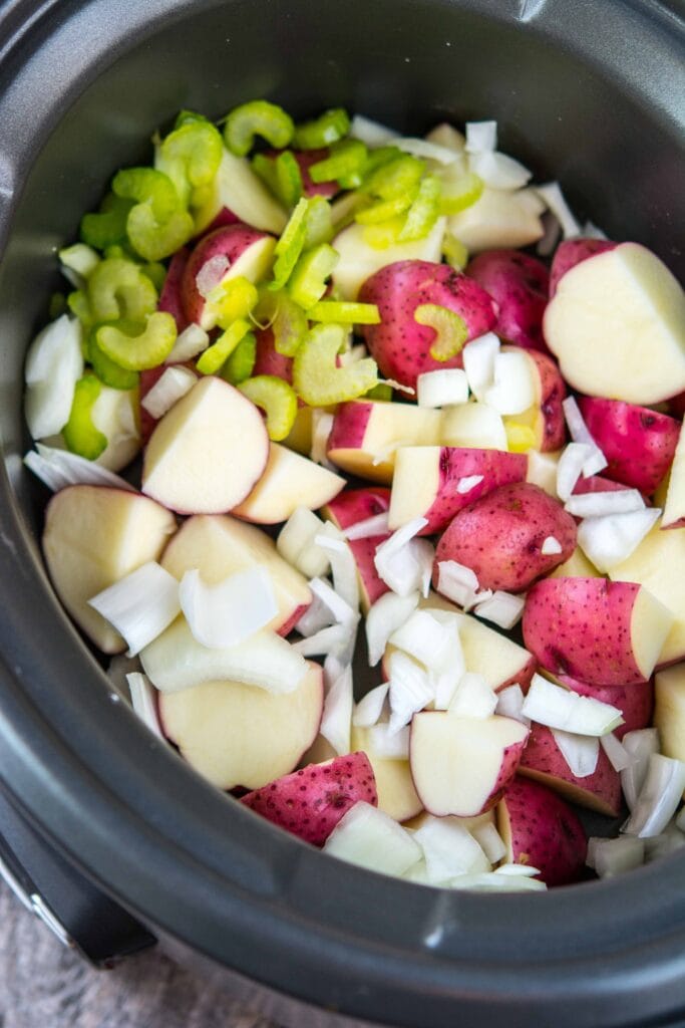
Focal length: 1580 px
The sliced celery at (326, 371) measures one inch across.
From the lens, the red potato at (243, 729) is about eighteen inches away.
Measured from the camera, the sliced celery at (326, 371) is nineteen inches away.
